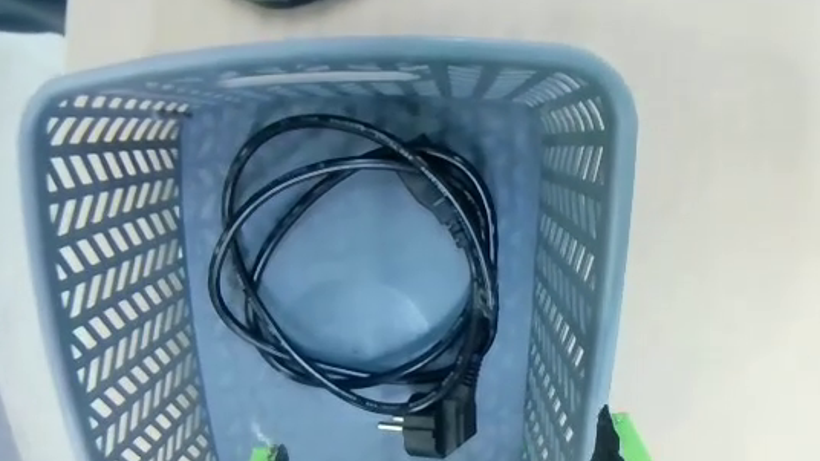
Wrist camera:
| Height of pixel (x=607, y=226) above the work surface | 12.6cm |
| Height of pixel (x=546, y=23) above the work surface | 0.0cm |
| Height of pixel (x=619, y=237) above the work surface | 12.7cm |
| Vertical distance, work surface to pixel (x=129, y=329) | 6.4cm |
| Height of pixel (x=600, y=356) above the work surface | 12.0cm |
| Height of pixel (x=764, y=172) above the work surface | 0.0cm |
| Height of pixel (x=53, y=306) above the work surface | 11.8cm |
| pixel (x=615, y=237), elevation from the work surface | 12.7cm |
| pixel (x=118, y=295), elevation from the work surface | 7.0cm |
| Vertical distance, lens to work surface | 29.4cm |
